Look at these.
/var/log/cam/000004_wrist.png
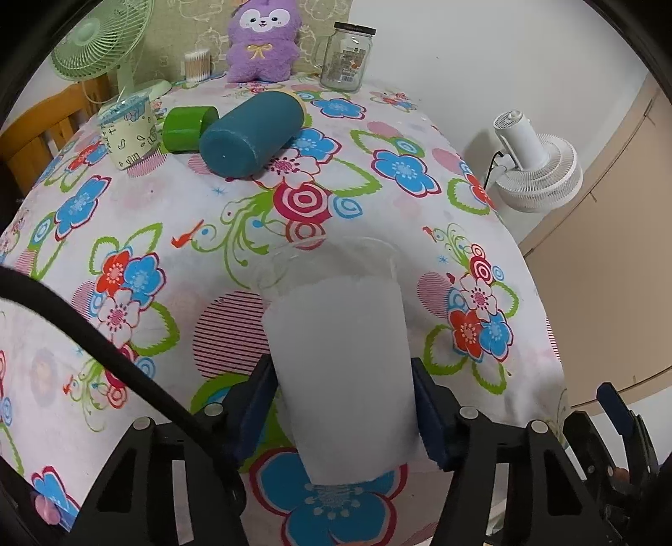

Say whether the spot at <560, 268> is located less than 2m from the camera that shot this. Yes.
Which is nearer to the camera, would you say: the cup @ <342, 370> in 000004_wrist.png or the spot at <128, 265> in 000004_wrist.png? The cup @ <342, 370> in 000004_wrist.png.
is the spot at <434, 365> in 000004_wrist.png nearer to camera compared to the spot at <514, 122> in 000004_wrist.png Yes.
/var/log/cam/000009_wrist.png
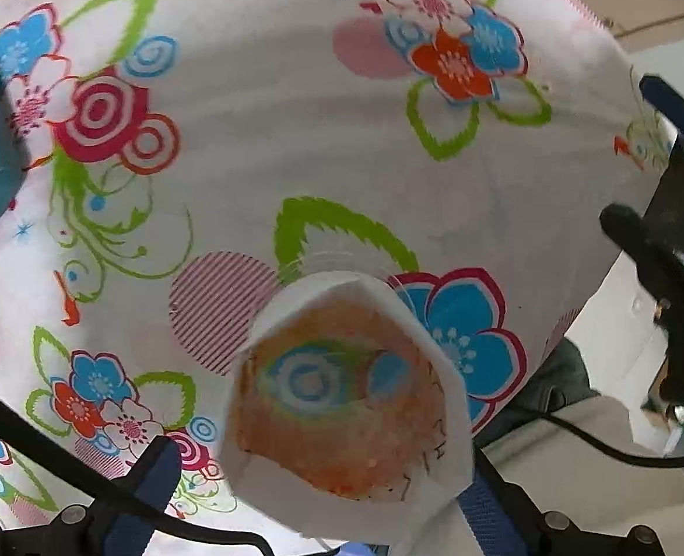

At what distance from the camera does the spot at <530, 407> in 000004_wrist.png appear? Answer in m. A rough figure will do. 0.15m.
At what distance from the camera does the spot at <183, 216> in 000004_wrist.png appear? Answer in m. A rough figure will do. 0.17m.
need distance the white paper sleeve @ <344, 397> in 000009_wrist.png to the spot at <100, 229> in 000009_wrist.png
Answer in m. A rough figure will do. 0.15m.
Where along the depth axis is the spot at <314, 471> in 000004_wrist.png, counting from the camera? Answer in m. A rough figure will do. 0.09m.
